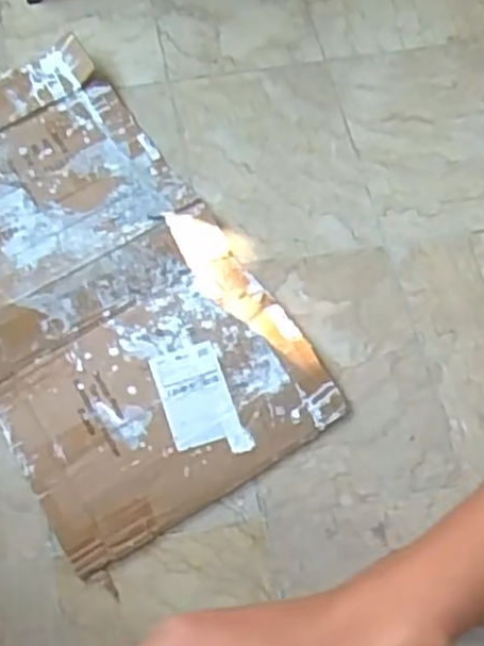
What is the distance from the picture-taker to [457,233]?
4.624 ft

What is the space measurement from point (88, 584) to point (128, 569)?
58mm

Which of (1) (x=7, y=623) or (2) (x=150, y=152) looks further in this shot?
(2) (x=150, y=152)

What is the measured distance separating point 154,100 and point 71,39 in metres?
0.20

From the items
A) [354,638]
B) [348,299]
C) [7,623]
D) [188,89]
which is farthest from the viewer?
[188,89]

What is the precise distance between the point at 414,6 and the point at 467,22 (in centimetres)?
10.8

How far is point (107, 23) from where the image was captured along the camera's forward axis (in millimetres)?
1522

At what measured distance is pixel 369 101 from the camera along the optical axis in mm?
1497

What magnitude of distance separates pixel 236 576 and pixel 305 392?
0.28m

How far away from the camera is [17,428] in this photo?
1.18 metres

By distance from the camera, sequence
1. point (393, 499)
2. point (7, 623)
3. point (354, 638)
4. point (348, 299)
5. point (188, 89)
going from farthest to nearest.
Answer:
1. point (188, 89)
2. point (348, 299)
3. point (393, 499)
4. point (7, 623)
5. point (354, 638)

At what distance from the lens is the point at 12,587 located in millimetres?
1122

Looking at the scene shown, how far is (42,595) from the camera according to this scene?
1125 millimetres

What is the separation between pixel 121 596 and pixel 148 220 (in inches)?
22.91

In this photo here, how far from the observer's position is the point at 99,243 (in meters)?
1.31

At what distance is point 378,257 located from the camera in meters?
1.38

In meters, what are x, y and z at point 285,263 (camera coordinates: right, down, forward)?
(0.072, -0.102, 1.354)

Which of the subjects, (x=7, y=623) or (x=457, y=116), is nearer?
(x=7, y=623)

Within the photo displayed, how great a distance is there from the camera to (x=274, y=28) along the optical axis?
5.122 feet

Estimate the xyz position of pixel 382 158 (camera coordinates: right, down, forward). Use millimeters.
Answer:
(252, -300, 1460)

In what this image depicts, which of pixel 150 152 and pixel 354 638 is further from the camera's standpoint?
pixel 150 152

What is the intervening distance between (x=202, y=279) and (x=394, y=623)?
1015 mm

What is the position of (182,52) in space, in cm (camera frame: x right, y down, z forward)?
(-11.6, -53.1, 152.8)
